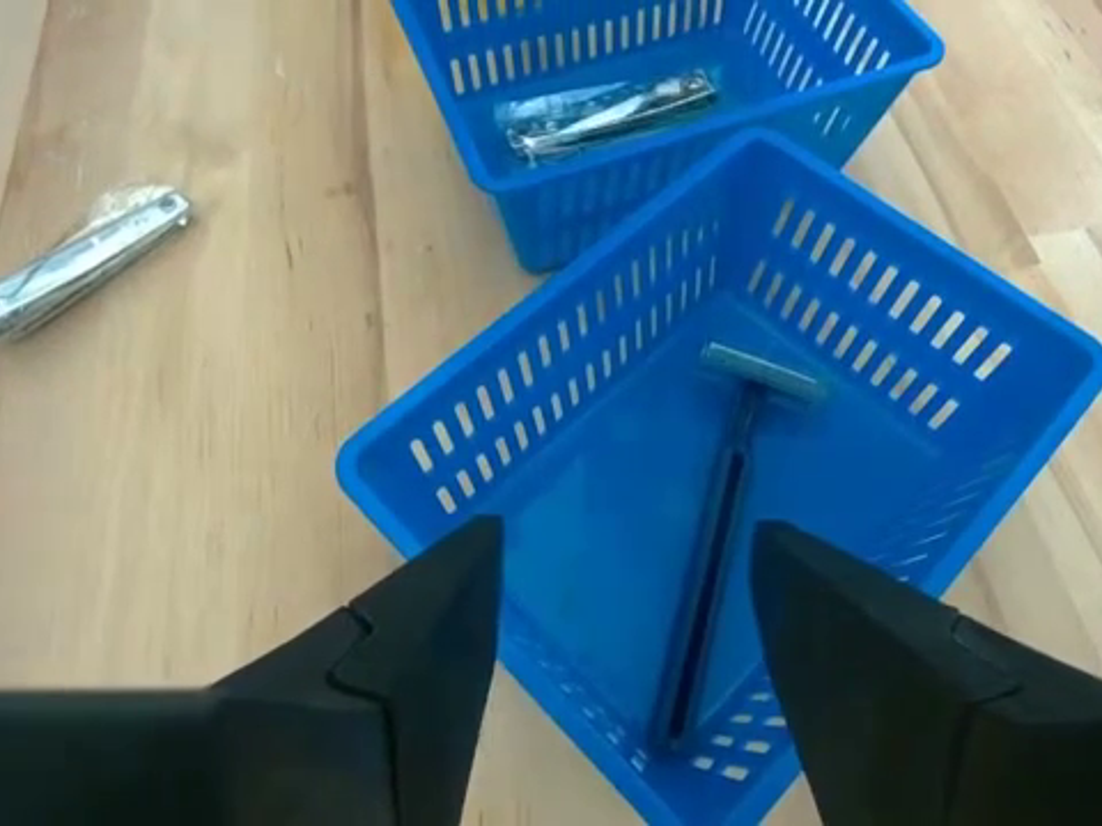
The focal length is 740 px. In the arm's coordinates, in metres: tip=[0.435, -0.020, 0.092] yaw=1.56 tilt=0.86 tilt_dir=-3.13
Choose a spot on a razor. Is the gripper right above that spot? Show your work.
Razor: at (717, 517)
Going straight down, the gripper lands at: (620, 665)
Offset right in the picture ≈ 0.029 m
Offset up in the picture ≈ 0.039 m
Picture right, in the arm's axes = (cos(yaw), sin(yaw)) = (cos(1.56), sin(1.56)) = (0.011, 1.000)
Picture up, in the arm's axes = (-sin(yaw), cos(yaw)) = (-1.000, 0.011)
Move = offset right * picture right + offset up * picture up = 0.029 * (0.011, 1.000) + 0.039 * (-1.000, 0.011) = (-0.039, 0.029) m
New position = tip + move = (0.435, -0.020) + (-0.039, 0.029) = (0.396, 0.009) m
Distance to move = sqrt((-0.039)^2 + 0.029^2) = 0.049 m
Lined up (within 0.02 m)? 0.049 >= 0.02, so no
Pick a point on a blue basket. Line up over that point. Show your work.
Blue basket: at (536, 437)
Going straight down, the gripper lands at: (620, 665)
Offset right in the picture ≈ -0.024 m
Offset up in the picture ≈ 0.063 m
Picture right, in the arm's axes = (cos(yaw), sin(yaw)) = (cos(1.56), sin(1.56)) = (0.011, 1.000)
Picture up, in the arm's axes = (-sin(yaw), cos(yaw)) = (-1.000, 0.011)
Move = offset right * picture right + offset up * picture up = -0.024 * (0.011, 1.000) + 0.063 * (-1.000, 0.011) = (-0.063, -0.023) m
New position = tip + move = (0.435, -0.020) + (-0.063, -0.023) = (0.372, -0.043) m
Distance to move = sqrt((-0.063)^2 + (-0.023)^2) = 0.067 m
Already lined up (within 0.02 m)? 0.067 >= 0.02, so no
